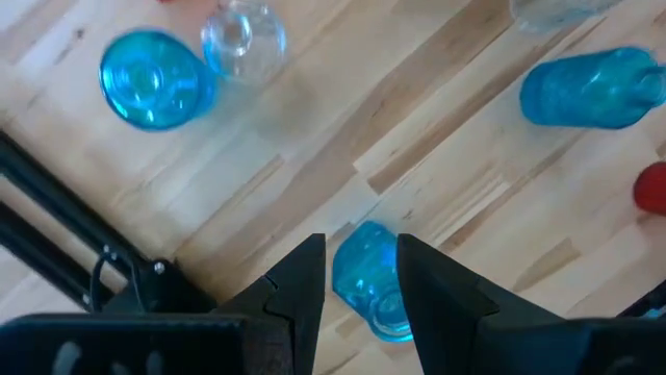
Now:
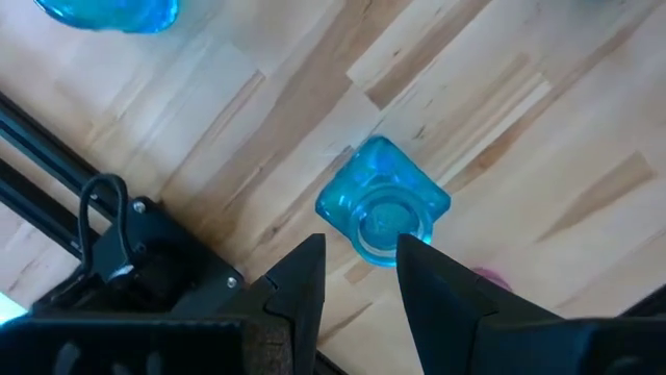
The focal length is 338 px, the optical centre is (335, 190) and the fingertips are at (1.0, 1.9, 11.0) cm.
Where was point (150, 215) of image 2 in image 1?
[165, 274]
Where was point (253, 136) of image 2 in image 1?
[267, 209]
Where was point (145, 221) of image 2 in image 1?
[159, 279]
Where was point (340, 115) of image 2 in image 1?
[345, 196]
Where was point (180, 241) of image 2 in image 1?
[194, 298]
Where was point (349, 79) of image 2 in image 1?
[354, 169]
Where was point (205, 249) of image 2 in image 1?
[215, 303]
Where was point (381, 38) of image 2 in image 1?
[383, 139]
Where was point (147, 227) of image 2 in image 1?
[161, 285]
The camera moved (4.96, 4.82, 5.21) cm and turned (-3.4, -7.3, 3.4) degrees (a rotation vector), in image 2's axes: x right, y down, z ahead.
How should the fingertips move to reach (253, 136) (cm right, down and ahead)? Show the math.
In image 1: (267, 209)
Lens distortion: small
With the camera's turn undone = (267, 209) rotated by (3.4, 7.3, -3.4) degrees = (312, 191)
Parallax in x = 312 − 253 = 59 px
Pixels from centre = 312 − 335 = -23 px
Depth = (focal length × move right − pixels from centre × move ahead) / parallax = (338 × 4.96 − (-23) × 5.21) / 59 = (1676.48 − (-119.83)) / 59 = 1796.31 / 59 = 30.4 cm
Right of the camera = (x − centre x) × depth / focal length = (253 − 335) × 30.4 / 338 = -7.4 cm
Down from the camera = (y − centre y) × depth / focal length = (136 − 190) × 30.4 / 338 = -4.9 cm
Offset = (right, down, depth) − fingertips = (-7.4, -4.9, 30.4) − (1.0, 1.9, 11.0) = (-8.4, -6.8, 19.4) cm
Between the fingers? no
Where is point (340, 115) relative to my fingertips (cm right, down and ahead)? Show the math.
In image 1: (345, 196)
Lens distortion: small
With the camera's turn undone = (345, 196) rotated by (3.4, 7.3, -3.4) degrees = (388, 174)
Parallax in y = 174 − 115 = 59 px
Pixels from centre = 174 − 190 = -16 px
Depth = (focal length × move down − pixels from centre × move ahead) / parallax = (338 × 4.82 − (-16) × 5.21) / 59 = (1629.16 − (-83.36)) / 59 = 1712.52 / 59 = 29.0 cm
Right of the camera = (x − centre x) × depth / focal length = (340 − 335) × 29.0 / 338 = 0.4 cm
Down from the camera = (y − centre y) × depth / focal length = (115 − 190) × 29.0 / 338 = -6.4 cm
Offset = (right, down, depth) − fingertips = (0.4, -6.4, 29.0) − (1.0, 1.9, 11.0) = (-0.6, -8.3, 18.0) cm
Between the fingers? no
